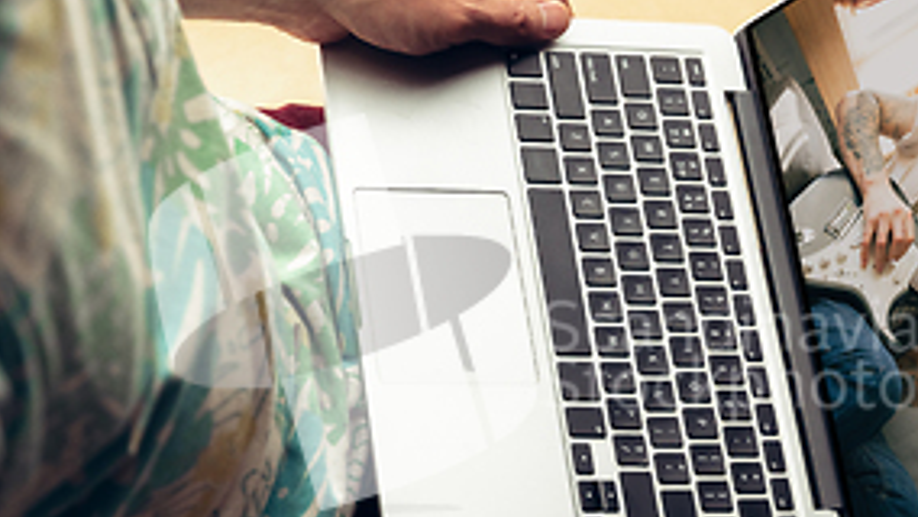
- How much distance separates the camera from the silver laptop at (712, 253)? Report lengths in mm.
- Around 801 mm
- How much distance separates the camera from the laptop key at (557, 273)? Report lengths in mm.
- Around 773 mm
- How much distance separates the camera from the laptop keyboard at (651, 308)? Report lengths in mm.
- Around 777 mm
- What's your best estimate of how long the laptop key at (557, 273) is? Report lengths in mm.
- Around 90 mm
